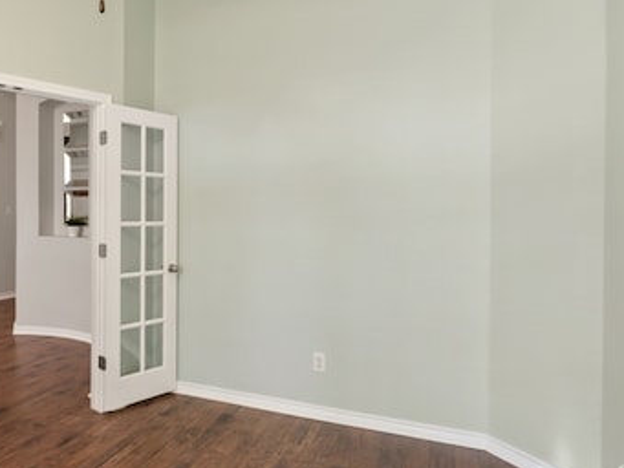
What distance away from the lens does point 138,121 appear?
10.9ft

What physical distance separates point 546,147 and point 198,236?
7.52 ft

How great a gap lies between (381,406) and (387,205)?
1.33 m

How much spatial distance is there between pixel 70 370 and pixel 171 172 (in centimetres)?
209

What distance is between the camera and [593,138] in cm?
275

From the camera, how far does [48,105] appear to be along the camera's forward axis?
5256mm

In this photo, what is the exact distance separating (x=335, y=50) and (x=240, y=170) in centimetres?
106

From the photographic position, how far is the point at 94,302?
3.20 meters

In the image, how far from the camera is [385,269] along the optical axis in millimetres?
3328

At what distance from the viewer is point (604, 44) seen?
2.70 m

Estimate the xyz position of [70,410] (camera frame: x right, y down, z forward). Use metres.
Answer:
(-1.74, 1.28, 3.19)

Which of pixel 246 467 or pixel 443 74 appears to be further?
pixel 443 74

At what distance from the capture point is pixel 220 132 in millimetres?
3601

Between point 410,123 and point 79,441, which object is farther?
point 410,123

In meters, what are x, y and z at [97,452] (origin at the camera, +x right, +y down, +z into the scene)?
(-1.27, 1.30, 2.67)

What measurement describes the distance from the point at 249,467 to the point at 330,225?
160cm

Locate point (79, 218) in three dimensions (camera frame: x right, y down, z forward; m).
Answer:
(-2.82, -0.19, 5.35)

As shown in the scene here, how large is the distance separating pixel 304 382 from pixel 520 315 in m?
1.42

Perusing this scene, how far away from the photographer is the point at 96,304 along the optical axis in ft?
10.5

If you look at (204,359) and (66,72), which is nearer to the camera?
(66,72)

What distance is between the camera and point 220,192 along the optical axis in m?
3.62
